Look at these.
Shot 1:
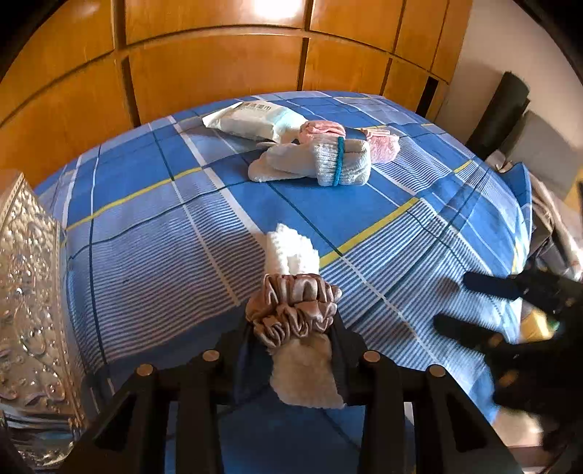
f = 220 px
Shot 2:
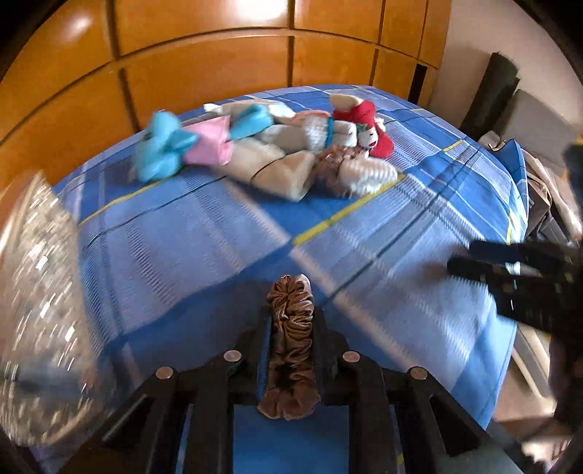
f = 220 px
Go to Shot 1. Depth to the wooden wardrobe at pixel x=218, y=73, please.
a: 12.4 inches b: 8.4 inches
a
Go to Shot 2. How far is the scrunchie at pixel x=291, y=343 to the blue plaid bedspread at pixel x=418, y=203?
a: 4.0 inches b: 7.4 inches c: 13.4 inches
b
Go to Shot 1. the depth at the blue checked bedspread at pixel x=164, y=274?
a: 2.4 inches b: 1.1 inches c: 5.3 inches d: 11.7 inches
c
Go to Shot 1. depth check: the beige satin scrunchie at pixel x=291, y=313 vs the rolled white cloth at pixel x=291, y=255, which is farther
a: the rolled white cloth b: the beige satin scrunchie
a
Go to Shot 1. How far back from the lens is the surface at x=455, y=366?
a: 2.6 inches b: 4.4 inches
b
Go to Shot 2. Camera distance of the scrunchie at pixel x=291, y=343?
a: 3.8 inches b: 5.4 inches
a
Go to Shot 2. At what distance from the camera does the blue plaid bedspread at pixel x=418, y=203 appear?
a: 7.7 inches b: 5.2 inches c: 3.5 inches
a
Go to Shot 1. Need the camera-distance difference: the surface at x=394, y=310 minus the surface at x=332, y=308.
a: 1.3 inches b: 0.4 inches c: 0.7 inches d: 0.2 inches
a
